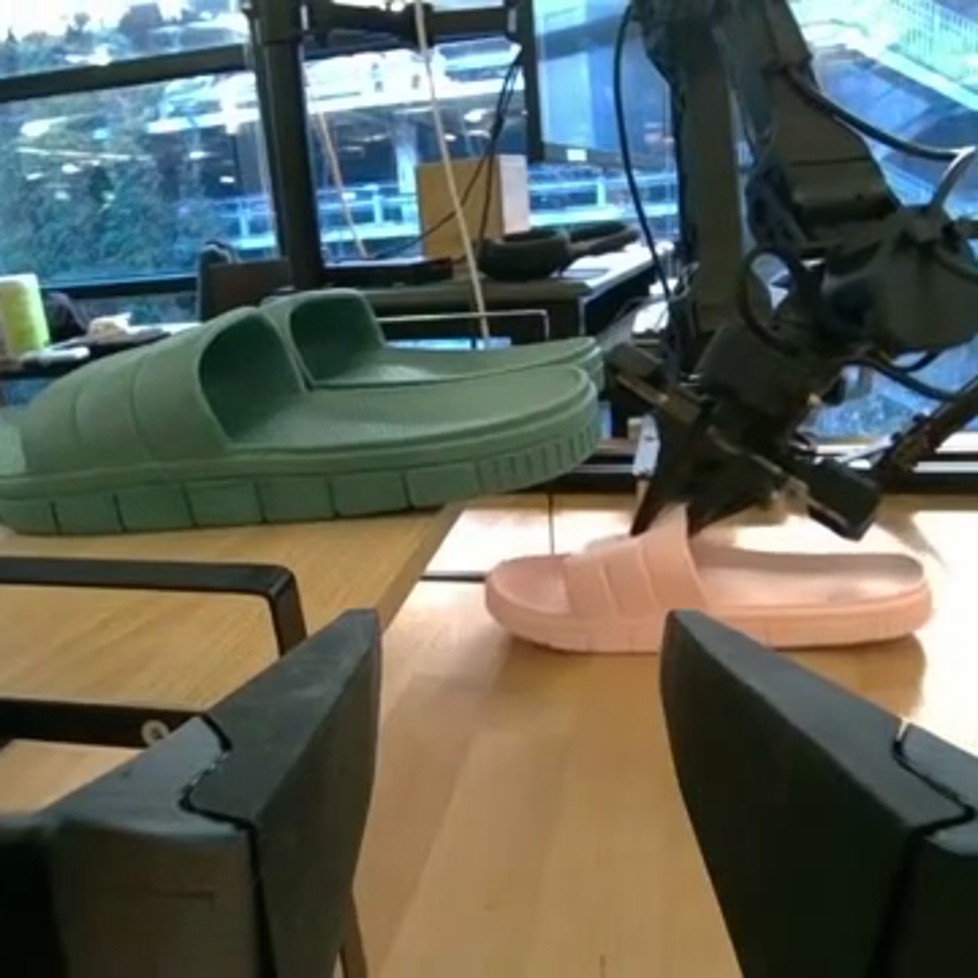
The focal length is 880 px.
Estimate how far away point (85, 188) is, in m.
3.16
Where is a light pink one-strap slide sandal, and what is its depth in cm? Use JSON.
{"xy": [582, 601], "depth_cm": 49.6}
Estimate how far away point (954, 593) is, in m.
0.53
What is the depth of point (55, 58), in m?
3.06
